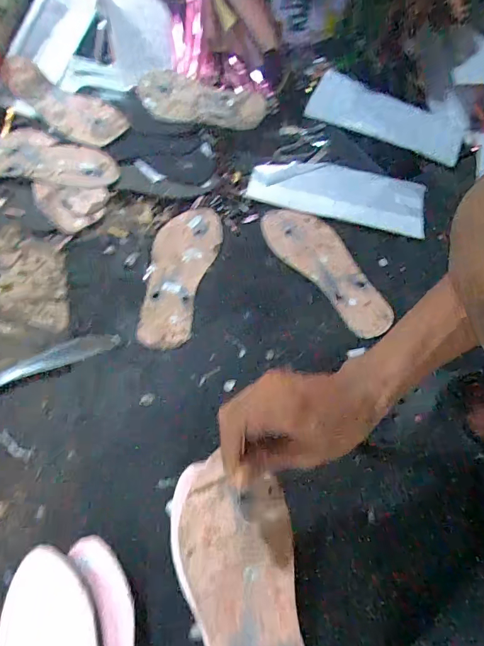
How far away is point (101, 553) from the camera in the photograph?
1.362 ft

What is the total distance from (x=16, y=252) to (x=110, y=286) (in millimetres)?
158

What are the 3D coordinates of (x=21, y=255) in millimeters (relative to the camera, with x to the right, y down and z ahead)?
(-317, -98, 584)

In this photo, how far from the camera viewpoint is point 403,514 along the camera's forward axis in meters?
0.336

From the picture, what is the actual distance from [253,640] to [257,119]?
693mm

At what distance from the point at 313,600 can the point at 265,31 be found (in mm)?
870

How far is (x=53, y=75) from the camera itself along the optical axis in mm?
980

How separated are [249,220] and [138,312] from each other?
227 millimetres

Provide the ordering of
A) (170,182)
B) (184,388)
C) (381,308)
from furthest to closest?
(170,182) > (381,308) > (184,388)

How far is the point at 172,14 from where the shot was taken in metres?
0.784

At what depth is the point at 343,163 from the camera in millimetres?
697

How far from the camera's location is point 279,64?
749mm

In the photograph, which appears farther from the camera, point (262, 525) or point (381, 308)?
point (381, 308)

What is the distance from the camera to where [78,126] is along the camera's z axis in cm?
71.2

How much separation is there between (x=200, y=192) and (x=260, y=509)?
47.8cm

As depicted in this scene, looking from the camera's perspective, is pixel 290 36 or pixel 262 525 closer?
pixel 262 525

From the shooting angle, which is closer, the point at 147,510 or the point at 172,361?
the point at 147,510

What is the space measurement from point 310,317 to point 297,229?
0.149m

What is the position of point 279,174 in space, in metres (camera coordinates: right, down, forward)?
(0.064, -0.251, 0.673)

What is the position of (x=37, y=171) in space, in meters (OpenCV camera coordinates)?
(-0.333, -0.247, 0.657)

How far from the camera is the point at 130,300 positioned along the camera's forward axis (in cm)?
54.8

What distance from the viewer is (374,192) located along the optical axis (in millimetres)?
671

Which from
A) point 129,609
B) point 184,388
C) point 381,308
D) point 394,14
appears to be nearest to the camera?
point 129,609
